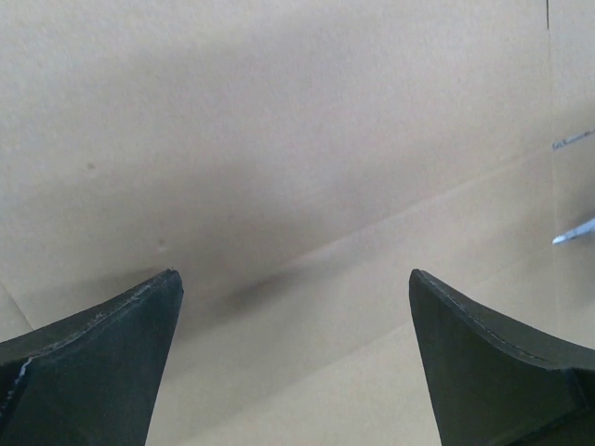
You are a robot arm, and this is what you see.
Seen from the camera, point (265, 37) lies at a depth of 0.151 meters.
Comparing point (246, 311) with point (502, 210), the nearer to the camera is point (246, 311).
Relative to the camera, point (218, 303) sits at a depth of 0.169 meters.
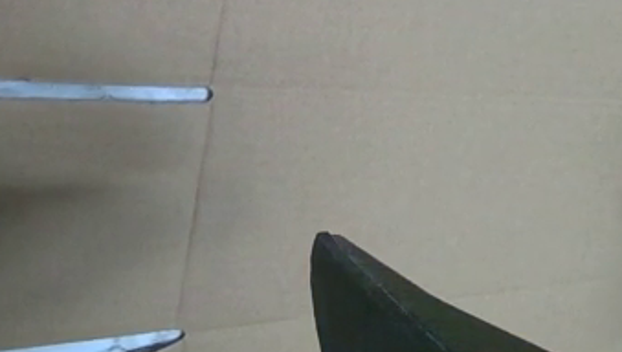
Seen from the camera, point (191, 37) lies at a depth of 0.162 meters.
Relative to the camera, point (292, 43) sits at a depth of 0.178 meters.
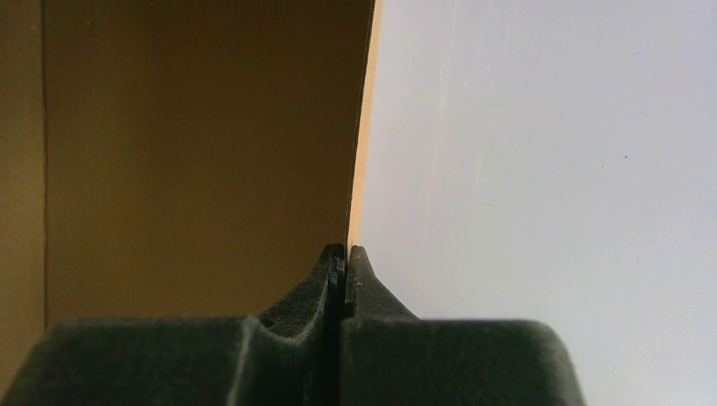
Seen from the camera, point (303, 81) lies at a depth of 0.179 meters.
Relative to the camera, point (663, 352) sits at a depth of 0.566 meters.
